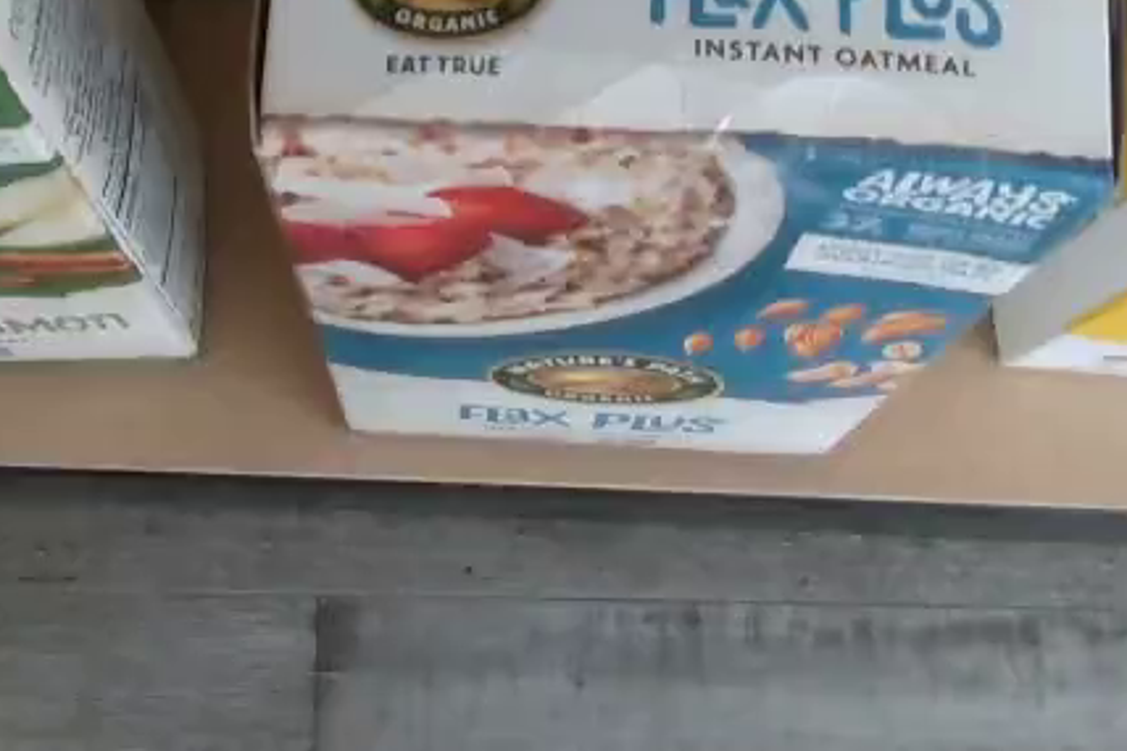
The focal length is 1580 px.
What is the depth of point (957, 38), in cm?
22.9
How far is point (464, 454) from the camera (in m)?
0.421
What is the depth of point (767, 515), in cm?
48.8
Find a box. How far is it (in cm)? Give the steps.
Position in the image: (688, 96)
Endpoints: (261, 91), (1108, 128)
Apparent size = √((1108 - 261)² + (128 - 91)²) = 848 px
Real size ≈ 12.1 cm
Depth = focal length × real size / apparent size = 1580 × 12.1 / 848 = 22.5 cm
